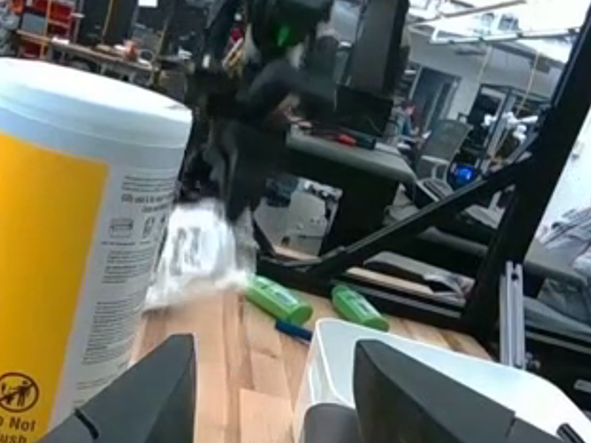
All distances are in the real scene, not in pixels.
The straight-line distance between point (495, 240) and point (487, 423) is 74.4 cm.
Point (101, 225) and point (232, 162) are 24.6 cm apart.
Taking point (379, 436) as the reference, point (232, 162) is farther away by 43.1 cm.
